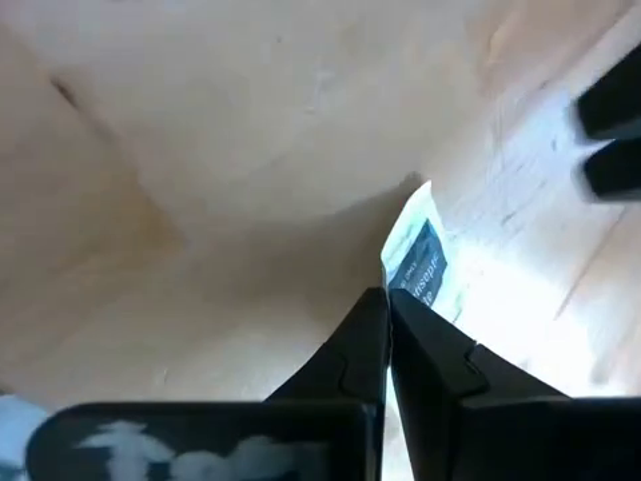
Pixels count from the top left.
Point (346, 131) appears at a camera distance of 4 inches.
The direct distance between point (469, 310) and point (290, 146) works out to 4 inches.
When point (469, 310) and point (374, 218) are compared by distance to the camera, the closer is point (374, 218).
